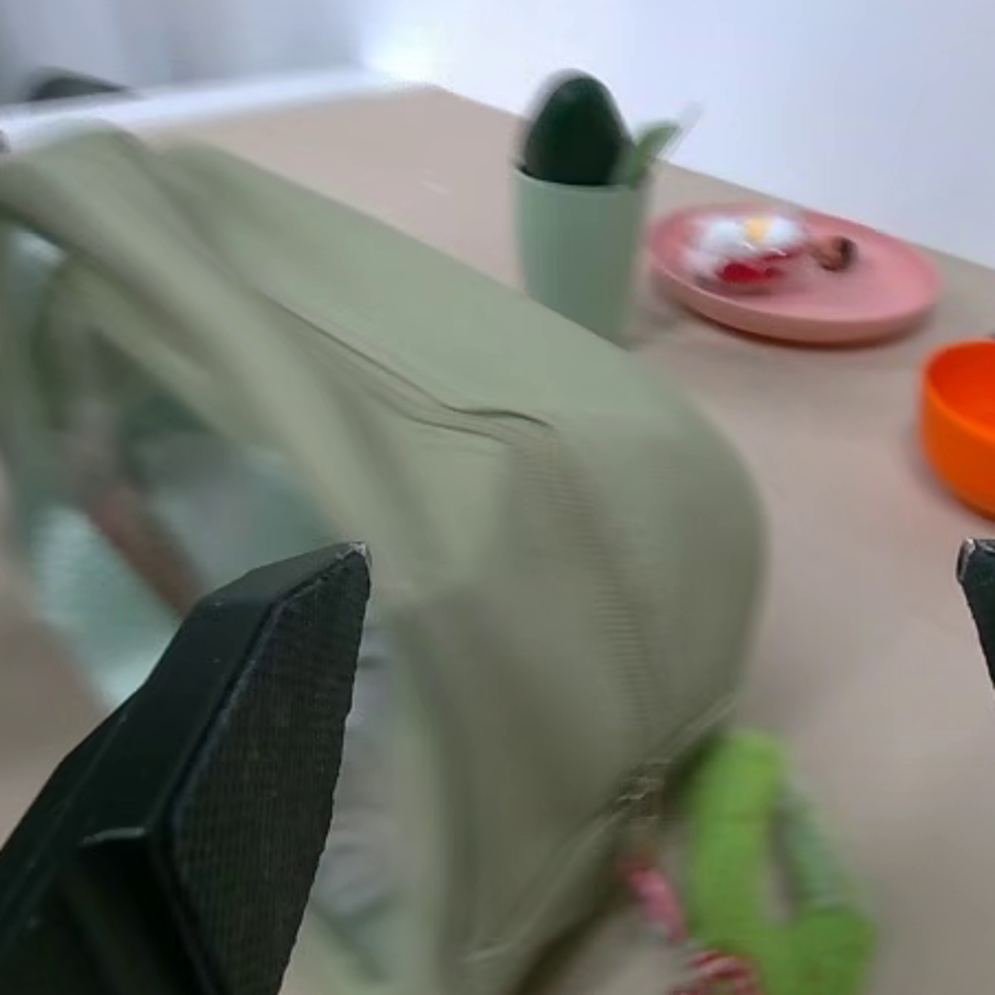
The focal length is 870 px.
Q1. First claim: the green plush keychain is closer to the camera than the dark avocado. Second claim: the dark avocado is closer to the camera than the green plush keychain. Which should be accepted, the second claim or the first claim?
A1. The first claim.

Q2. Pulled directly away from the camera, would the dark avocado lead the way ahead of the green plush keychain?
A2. Yes.

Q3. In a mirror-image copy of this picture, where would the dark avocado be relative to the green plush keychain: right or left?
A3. Right.

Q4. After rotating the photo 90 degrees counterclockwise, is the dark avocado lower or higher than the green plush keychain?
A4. Lower.

